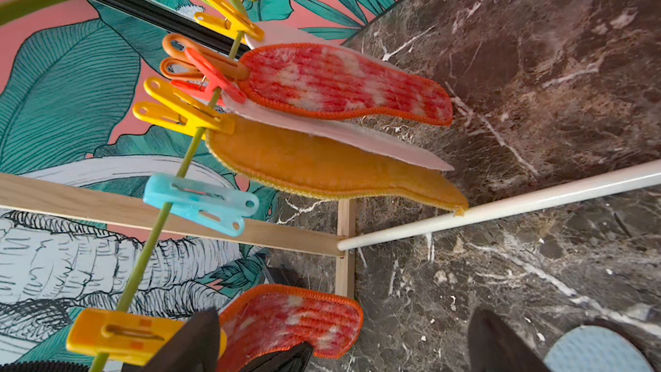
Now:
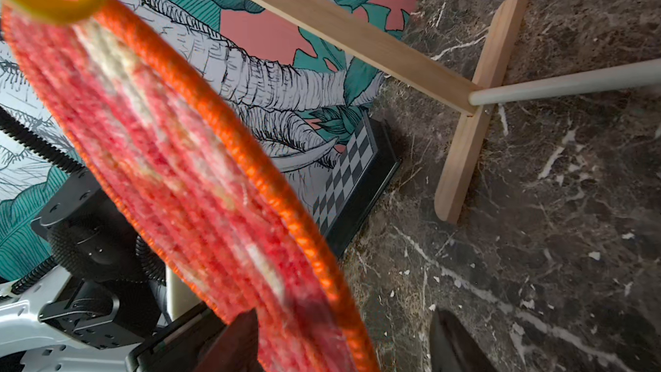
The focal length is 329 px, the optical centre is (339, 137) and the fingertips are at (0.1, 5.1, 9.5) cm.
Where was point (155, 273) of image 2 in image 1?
out of view
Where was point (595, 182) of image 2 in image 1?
[413, 292]
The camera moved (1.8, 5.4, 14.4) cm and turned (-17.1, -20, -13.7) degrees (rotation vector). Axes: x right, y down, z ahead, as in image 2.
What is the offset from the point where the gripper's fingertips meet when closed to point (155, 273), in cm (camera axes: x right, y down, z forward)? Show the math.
Match in image 1: out of view, so can't triangulate
Estimated depth ≈ 21.4 cm
Right of the camera ≈ -12.0 cm
Down from the camera ≈ 8.3 cm
From the fingertips = (right, down, depth) - fingertips = (-12.0, 8.3, 21.4) - (0.1, 5.1, 9.5) = (-12.1, 3.2, 11.9) cm
Would the fingertips close on that exact spot? no
